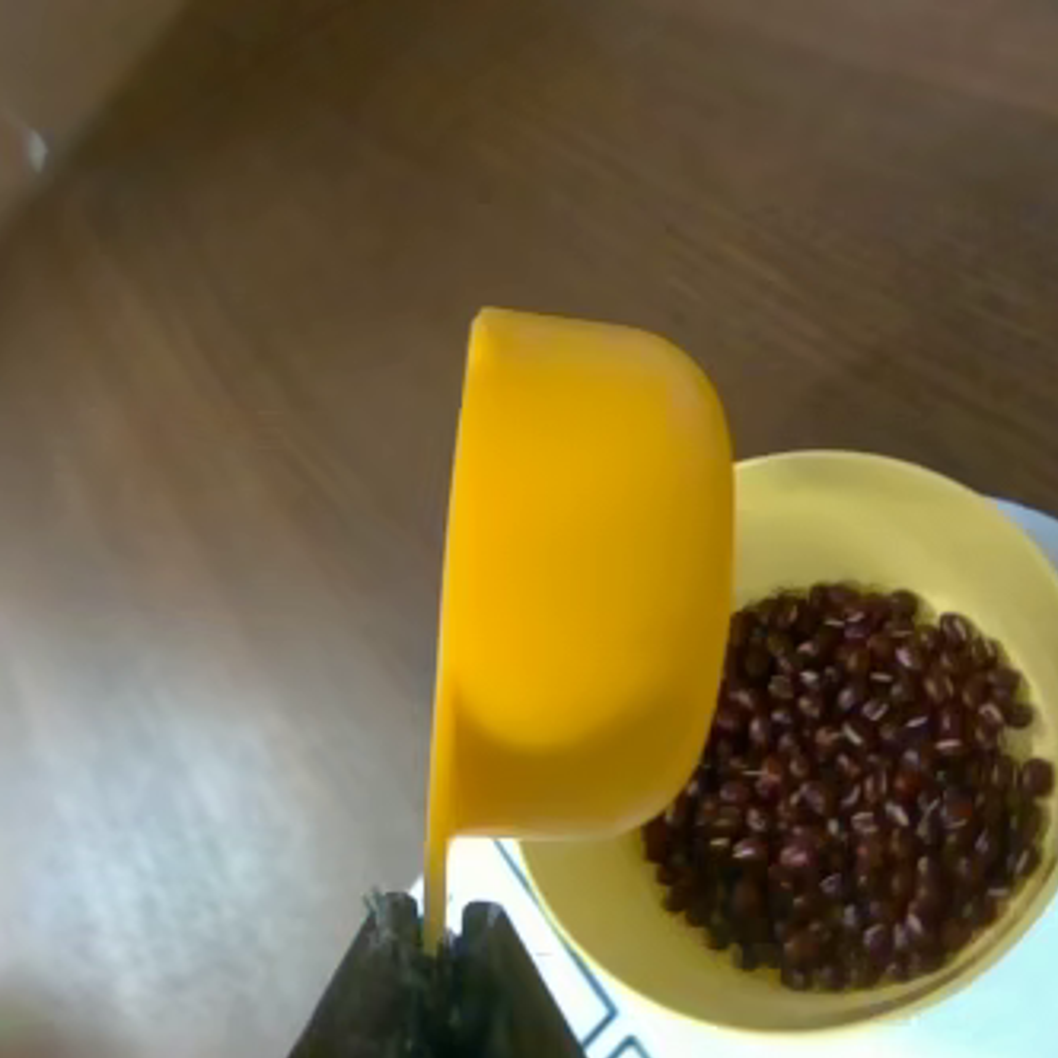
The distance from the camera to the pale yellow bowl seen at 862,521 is 229 millimeters.
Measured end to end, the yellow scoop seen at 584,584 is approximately 58 millimeters.
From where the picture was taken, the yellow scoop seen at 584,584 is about 106 millimeters away.
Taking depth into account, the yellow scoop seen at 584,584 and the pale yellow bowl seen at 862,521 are 145 millimeters apart.
